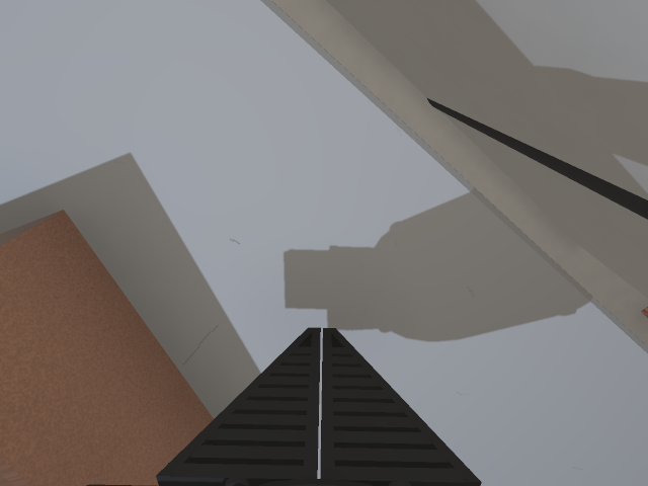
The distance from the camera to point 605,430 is 189 mm.
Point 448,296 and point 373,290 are 31 mm apart.
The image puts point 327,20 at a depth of 851 mm.
